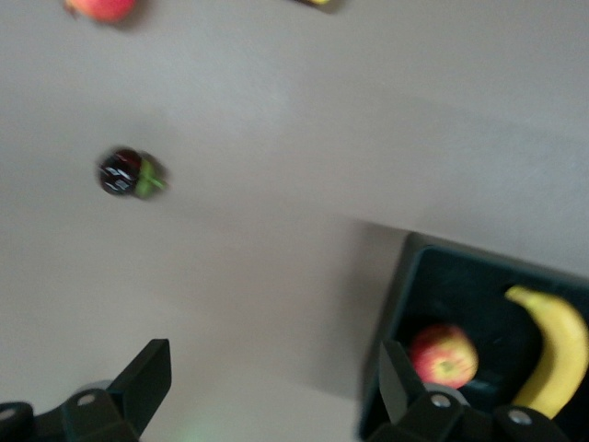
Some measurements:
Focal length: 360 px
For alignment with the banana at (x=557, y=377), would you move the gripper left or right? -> right
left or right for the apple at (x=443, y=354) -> right
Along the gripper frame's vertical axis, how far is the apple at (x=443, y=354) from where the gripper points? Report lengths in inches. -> 4.0 down
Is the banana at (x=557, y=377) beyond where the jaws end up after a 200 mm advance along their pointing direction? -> Yep
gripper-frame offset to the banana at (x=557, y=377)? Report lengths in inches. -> 12.5 right, 5.5 down, 9.6 forward
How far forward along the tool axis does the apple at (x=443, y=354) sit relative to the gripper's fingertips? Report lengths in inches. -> 8.9
